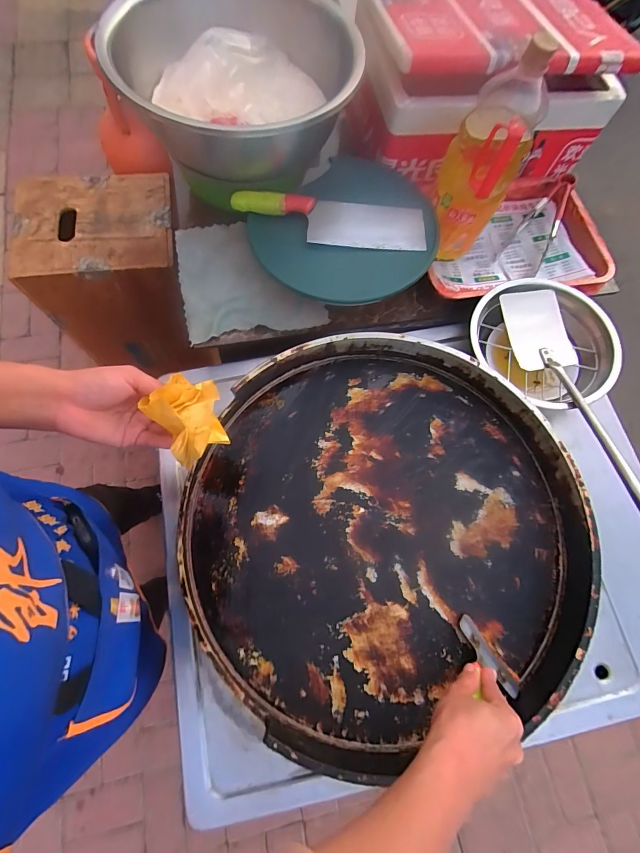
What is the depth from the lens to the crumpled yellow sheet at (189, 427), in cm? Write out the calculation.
Edge pixels: (174, 373), (226, 445)
Real size across the view ≈ 8.4 cm
Size in pixels = √((226 − 174)² + (445 − 373)²) = 89 px
Focal length ≈ 370 px
Distance from the camera = focal length × real size ÷ size in pixels = 370 × 8.4 ÷ 89 = 34.9 cm
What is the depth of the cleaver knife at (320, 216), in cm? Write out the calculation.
Edge pixels: (231, 207), (424, 231)
Real size across the view ≈ 30.3 cm
Size in pixels = √((424 − 231)² + (231 − 207)²) = 194 px
Distance from the camera = focal length × real size ÷ size in pixels = 370 × 30.3 ÷ 194 = 57.8 cm
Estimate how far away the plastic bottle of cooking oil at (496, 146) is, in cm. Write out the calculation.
Edge pixels: (556, 43), (435, 259)
Real size across the view ≈ 38.1 cm
Size in pixels = √((556 − 435)² + (259 − 43)²) = 248 px
Distance from the camera = focal length × real size ÷ size in pixels = 370 × 38.1 ÷ 248 = 56.8 cm
